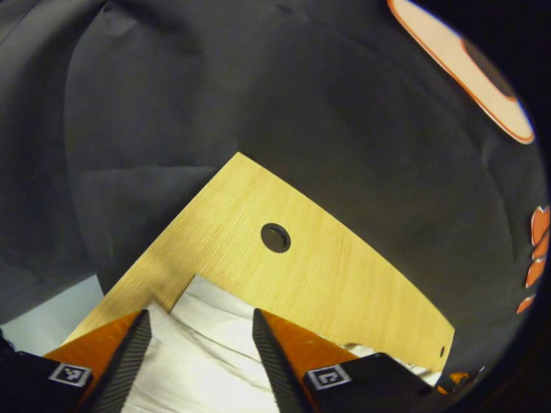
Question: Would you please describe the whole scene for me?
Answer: A light wooden surface with a small dark round spot lies in the middle of the view, with black fabric filling much of the area behind it. White cloth lies at the bottom, near two gripper fingers with orange parts and black-and-white square markers. Some pinkish and orange shapes appear along the right edge.

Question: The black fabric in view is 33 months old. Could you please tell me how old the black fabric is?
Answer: It is 33 months old.

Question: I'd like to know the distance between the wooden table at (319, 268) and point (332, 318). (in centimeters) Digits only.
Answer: 9.9

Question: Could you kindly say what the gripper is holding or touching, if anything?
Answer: White cloth lies between the gripper's open fingers, but I can't tell whether they are touching it.

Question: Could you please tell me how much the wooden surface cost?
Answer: I'm sorry, but the photo can't show what the wooden surface cost.

